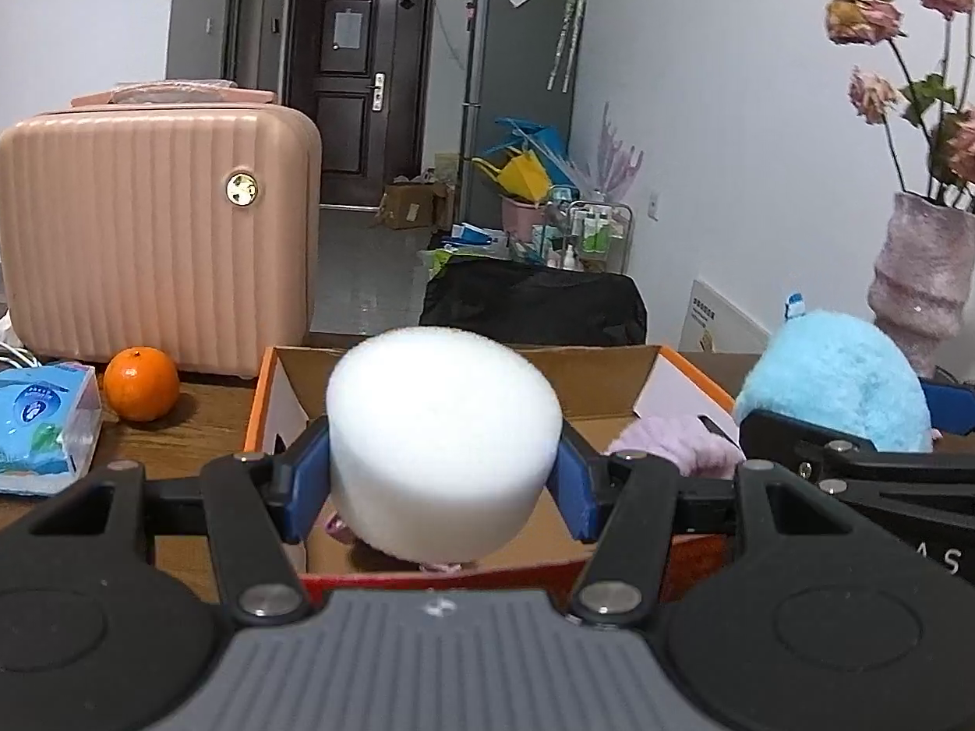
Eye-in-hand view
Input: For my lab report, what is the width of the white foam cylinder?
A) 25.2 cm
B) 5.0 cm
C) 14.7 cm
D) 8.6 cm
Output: B) 5.0 cm
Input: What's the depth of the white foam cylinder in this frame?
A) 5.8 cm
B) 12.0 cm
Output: B) 12.0 cm
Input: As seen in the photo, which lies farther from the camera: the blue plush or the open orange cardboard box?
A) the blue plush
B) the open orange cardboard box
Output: B) the open orange cardboard box
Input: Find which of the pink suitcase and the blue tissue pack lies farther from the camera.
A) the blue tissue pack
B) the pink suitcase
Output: B) the pink suitcase
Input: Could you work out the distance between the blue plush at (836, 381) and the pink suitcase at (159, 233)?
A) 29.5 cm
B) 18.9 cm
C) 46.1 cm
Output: C) 46.1 cm
